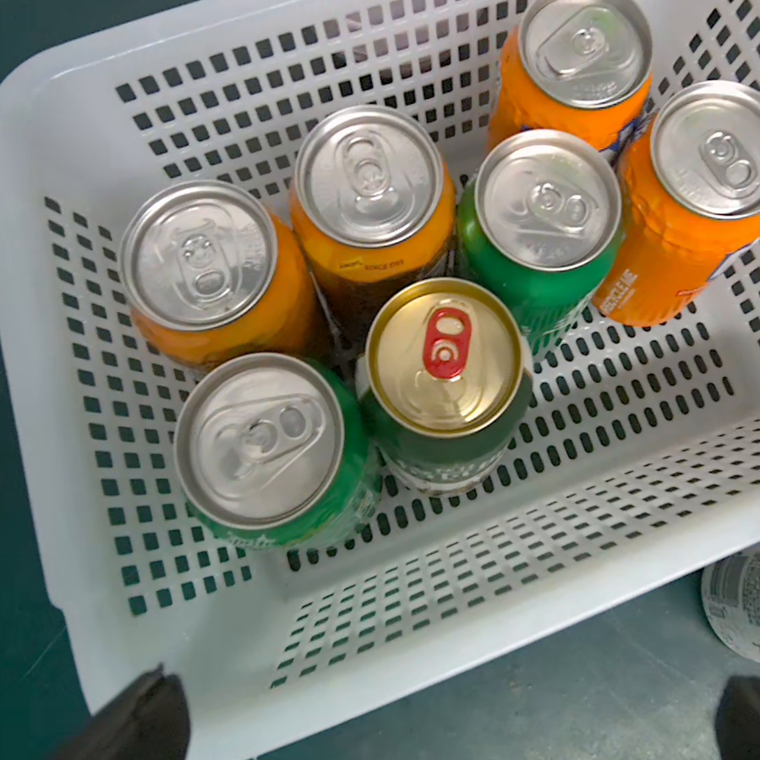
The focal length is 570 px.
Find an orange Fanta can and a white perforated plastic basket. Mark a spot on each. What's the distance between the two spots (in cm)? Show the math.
Orange Fanta can: at (707, 169), depth ≈ 21.2 cm
White perforated plastic basket: at (707, 427), depth ≈ 30.7 cm
Gap across the image ≈ 10.5 cm
Depth gap = 30.7 - 21.2 = 9.5 cm
Total distance = √(gap across the image² + depth gap²) = √(10.5² + 9.5²) = 14.2 cm
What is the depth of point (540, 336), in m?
0.251
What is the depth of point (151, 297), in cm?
19.5
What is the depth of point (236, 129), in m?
0.278
